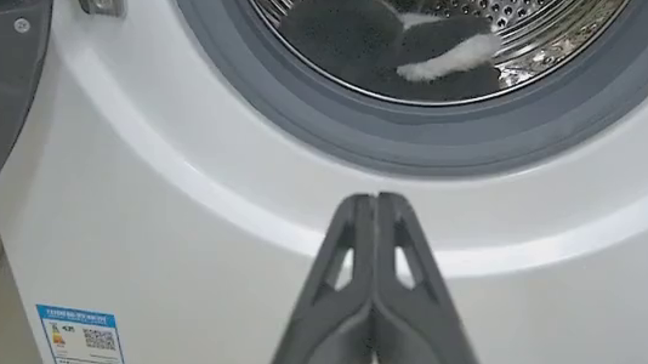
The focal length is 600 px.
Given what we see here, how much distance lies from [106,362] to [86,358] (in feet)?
0.058

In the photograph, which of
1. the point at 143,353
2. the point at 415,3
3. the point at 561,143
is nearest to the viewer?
the point at 561,143

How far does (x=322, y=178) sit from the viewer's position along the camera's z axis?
17.57 inches

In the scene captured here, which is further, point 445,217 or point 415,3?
point 415,3

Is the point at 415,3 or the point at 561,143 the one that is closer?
the point at 561,143

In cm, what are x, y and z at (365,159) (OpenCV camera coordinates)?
(3.0, -1.6, 42.9)

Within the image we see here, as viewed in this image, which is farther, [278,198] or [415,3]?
[415,3]

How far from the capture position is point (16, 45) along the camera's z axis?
33.3 centimetres

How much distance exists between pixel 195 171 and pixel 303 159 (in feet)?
0.265

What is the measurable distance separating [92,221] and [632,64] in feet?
1.319

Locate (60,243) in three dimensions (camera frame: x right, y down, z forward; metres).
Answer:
(-0.207, 0.048, 0.489)

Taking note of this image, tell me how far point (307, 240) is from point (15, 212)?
223mm

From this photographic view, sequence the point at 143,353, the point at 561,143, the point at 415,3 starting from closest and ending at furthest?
the point at 561,143 → the point at 143,353 → the point at 415,3

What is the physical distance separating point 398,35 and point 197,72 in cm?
18.7

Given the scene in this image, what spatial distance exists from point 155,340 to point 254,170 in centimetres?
20.6

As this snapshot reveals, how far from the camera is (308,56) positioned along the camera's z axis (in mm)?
495

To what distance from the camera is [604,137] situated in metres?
0.392

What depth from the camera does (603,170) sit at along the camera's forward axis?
15.95 inches

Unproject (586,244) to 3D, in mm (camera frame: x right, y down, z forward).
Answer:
(195, 47, 426)

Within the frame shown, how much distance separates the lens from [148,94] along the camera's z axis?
1.383 feet

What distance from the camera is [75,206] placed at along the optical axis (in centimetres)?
46.5

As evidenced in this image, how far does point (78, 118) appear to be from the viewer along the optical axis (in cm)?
41.6

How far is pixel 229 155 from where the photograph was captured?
0.444 m
